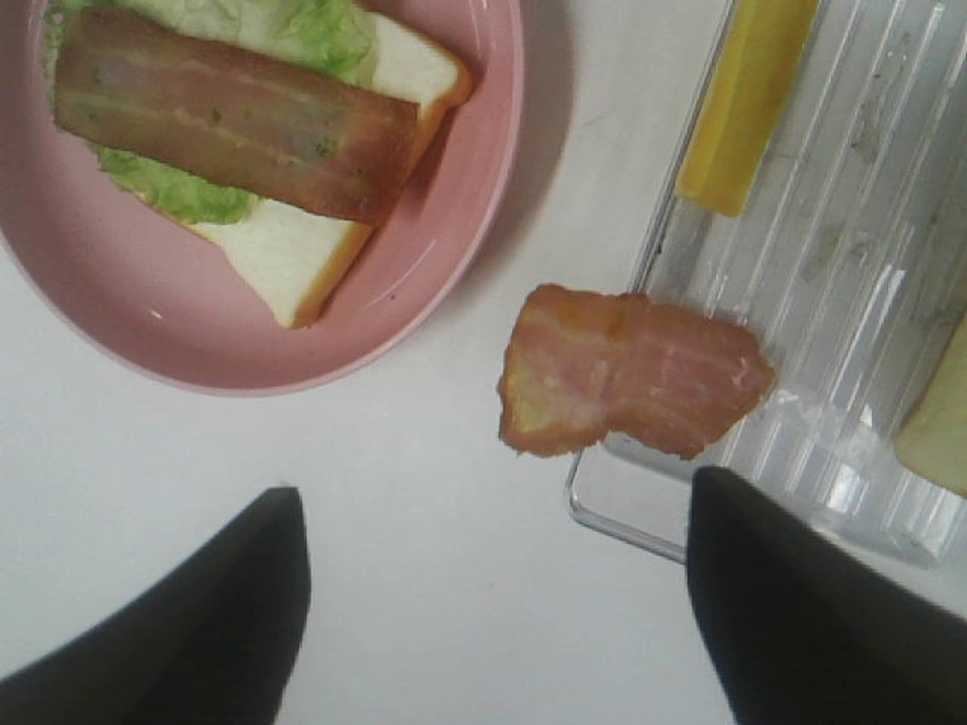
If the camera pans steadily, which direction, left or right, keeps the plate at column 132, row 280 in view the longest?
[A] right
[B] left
[B]
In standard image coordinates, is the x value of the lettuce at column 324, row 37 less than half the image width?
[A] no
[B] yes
[B]
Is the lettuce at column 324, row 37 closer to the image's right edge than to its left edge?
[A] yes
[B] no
[B]
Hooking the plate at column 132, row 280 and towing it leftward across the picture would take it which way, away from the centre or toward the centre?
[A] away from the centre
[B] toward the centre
[A]
